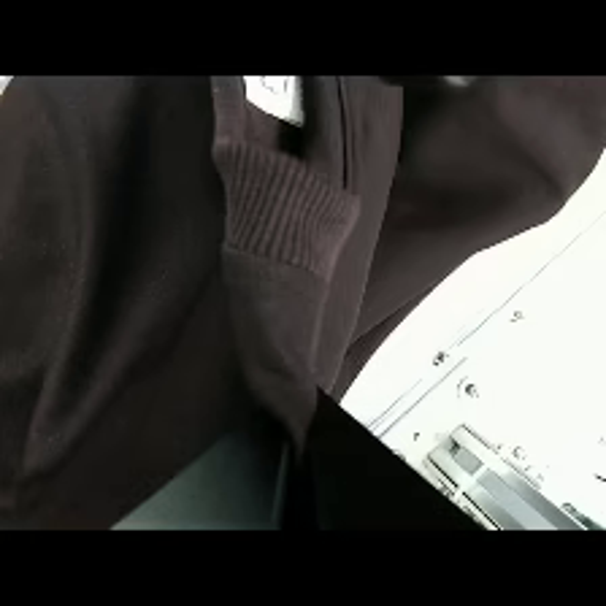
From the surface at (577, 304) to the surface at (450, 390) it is 10.4 centimetres.
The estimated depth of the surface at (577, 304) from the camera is 43.1 centimetres.
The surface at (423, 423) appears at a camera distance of 42.1 centimetres.
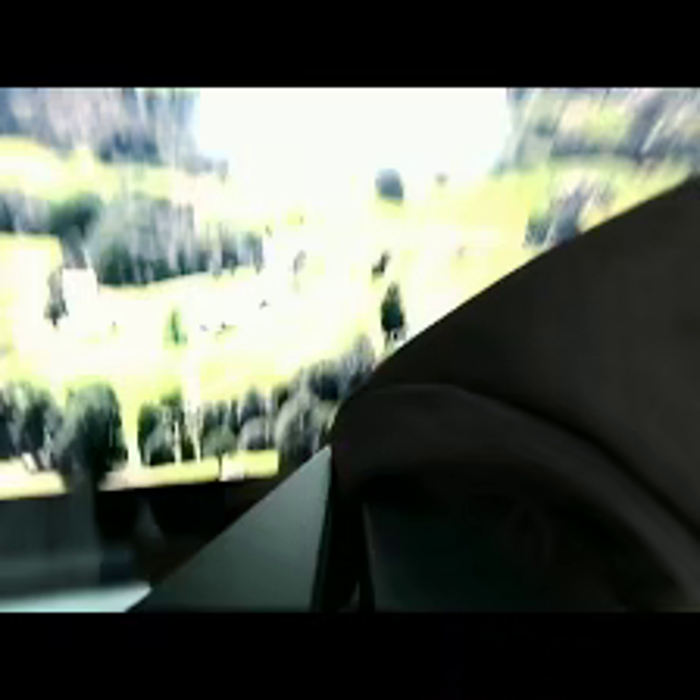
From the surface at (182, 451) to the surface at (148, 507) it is 3.8 centimetres.
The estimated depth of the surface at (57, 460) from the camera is 42.3 centimetres.
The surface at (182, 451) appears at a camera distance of 44.1 centimetres.
